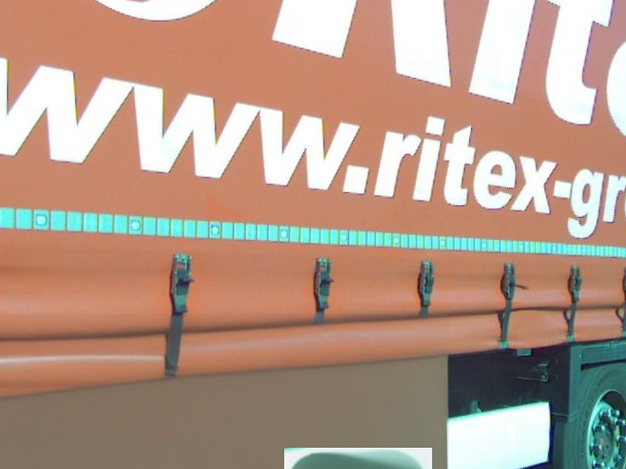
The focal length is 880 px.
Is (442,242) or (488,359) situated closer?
(442,242)

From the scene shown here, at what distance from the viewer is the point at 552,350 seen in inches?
191

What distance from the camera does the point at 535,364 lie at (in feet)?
16.1

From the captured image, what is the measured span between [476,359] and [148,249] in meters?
2.26

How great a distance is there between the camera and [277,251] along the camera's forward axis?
360cm

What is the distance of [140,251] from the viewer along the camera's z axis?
3.08 metres

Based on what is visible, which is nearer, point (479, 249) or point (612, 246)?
point (479, 249)

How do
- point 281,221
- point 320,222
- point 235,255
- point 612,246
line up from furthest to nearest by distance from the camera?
1. point 612,246
2. point 235,255
3. point 320,222
4. point 281,221

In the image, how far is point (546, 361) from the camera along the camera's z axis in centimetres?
487

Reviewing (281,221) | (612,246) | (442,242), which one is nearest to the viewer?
(281,221)

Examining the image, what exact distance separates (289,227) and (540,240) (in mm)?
1873

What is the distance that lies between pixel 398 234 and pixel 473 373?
1.74m

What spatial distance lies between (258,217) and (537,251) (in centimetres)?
227

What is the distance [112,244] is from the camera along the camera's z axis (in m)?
2.96

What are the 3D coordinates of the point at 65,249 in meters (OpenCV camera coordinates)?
(-0.83, 0.05, 2.87)

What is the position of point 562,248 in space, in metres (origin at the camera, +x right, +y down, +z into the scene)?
(1.21, 0.07, 4.58)

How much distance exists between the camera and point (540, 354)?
491cm

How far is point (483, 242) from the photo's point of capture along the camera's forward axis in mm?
4018

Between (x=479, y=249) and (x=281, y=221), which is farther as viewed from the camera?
(x=479, y=249)

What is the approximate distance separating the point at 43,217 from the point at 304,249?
1463 millimetres

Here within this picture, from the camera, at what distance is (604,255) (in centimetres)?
528

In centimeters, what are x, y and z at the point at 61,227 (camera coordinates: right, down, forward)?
(-72, -2, 243)

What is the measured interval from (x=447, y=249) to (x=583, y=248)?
38.0 inches
